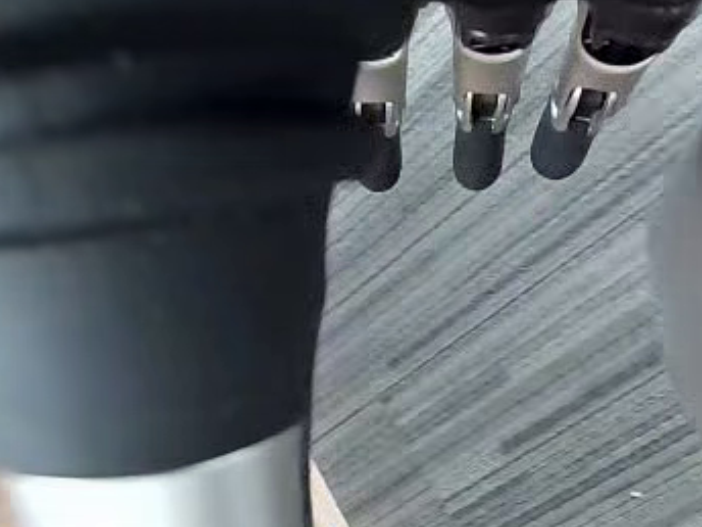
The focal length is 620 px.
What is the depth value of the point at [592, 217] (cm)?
61.2 centimetres, roughly.
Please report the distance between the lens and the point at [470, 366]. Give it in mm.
Approximately 652 millimetres.
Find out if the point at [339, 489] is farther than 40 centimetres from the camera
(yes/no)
Yes.
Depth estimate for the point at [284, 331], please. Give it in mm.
52 millimetres.
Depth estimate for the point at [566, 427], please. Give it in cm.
The point at [566, 427] sits about 59.8 centimetres away.
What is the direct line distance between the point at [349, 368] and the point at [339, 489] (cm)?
approx 14.4 centimetres
